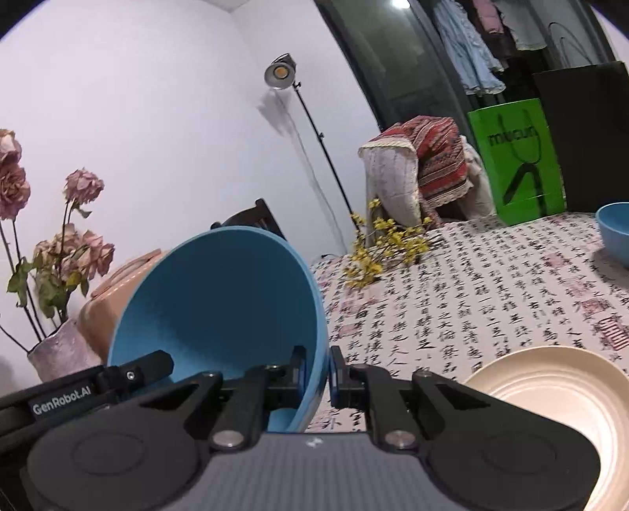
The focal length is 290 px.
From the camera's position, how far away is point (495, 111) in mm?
467

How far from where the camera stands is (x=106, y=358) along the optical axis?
491 mm

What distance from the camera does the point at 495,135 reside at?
49.2 centimetres

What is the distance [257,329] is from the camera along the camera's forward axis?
0.19m

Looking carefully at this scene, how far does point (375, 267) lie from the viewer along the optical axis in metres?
0.61

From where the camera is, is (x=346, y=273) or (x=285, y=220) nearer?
(x=346, y=273)

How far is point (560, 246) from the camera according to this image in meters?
0.41

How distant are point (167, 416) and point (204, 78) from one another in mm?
1697

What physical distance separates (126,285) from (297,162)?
169.5 cm

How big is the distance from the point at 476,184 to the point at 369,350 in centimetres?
106.1

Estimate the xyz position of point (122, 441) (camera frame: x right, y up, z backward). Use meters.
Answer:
(-0.042, -0.034, -0.046)

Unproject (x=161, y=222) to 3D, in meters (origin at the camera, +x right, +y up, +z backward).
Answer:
(-0.518, 0.206, -0.871)

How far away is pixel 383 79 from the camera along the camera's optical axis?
5.598 feet

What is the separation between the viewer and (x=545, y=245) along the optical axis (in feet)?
1.44

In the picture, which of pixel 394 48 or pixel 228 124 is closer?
pixel 228 124

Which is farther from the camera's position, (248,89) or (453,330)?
(248,89)

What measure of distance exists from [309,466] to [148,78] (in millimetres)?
1402
